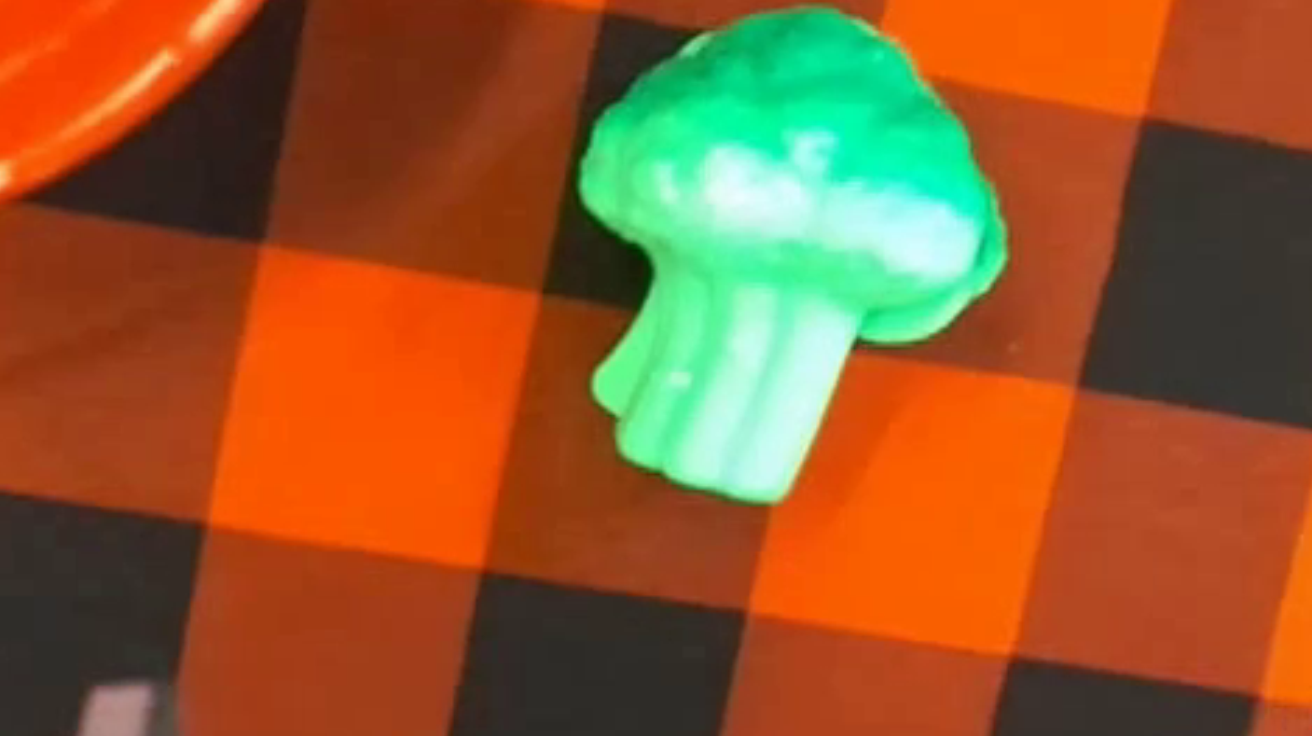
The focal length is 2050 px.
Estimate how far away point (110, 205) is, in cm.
29.2
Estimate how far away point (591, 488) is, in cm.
30.4
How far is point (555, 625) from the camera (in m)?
0.307
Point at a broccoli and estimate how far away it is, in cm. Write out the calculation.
Location: (787, 183)
Opposite edges: (616, 106), (852, 341)
Span in pixels = √((852 − 616)² + (341 − 106)²) = 333 px
Real span ≈ 4.3 cm
Distance = focal length × real span ÷ span in pixels = 2050 × 4.3 ÷ 333 = 26.5 cm
